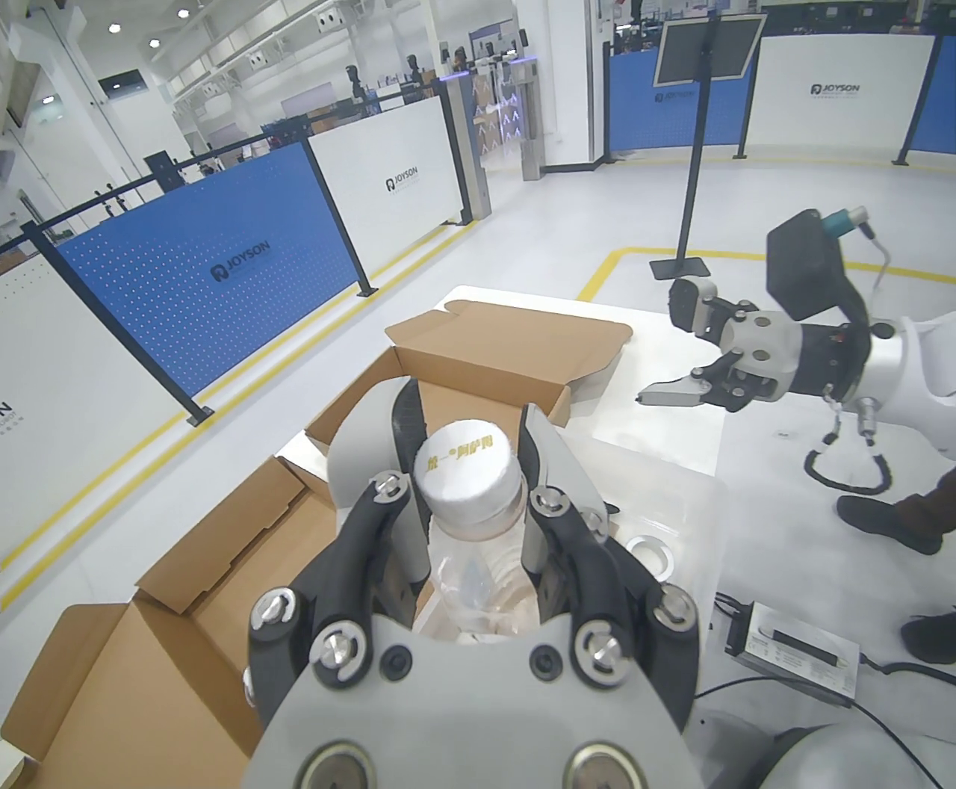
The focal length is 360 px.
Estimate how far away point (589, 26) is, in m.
3.009
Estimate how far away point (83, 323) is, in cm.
157.1
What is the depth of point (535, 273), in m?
2.422
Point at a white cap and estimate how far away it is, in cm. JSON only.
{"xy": [466, 469], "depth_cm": 11.1}
